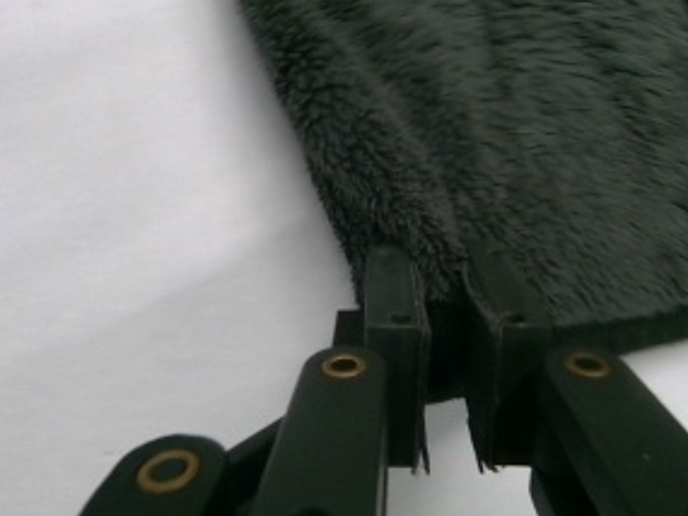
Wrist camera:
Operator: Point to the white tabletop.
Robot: x=49, y=206
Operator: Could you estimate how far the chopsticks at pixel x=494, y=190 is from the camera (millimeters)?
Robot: Not in view.
